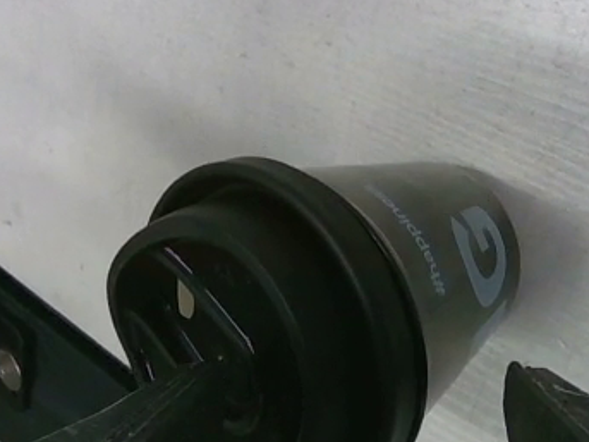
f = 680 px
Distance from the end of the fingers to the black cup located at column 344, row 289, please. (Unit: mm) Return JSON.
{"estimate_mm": 17}

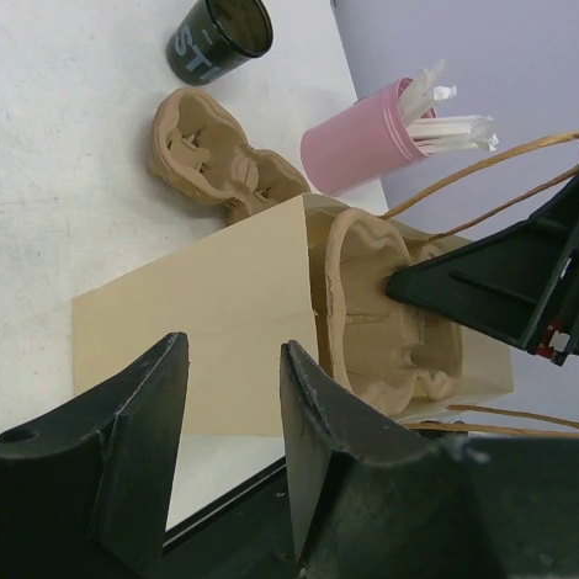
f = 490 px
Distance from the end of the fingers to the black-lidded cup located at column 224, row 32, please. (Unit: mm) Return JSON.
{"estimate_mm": 430}

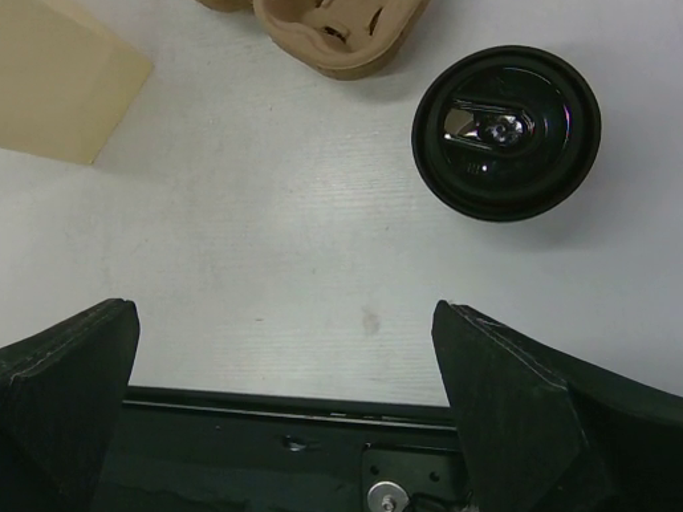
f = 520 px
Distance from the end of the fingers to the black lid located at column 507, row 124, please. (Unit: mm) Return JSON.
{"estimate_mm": 159}

